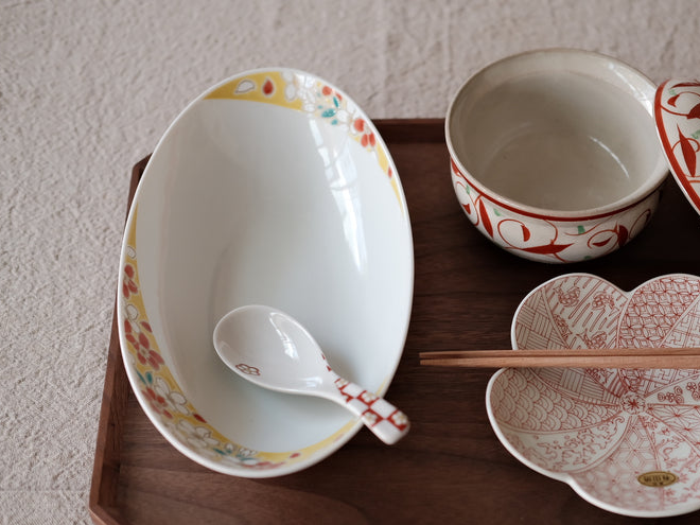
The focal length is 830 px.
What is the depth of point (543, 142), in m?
0.68
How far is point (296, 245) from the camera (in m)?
0.64
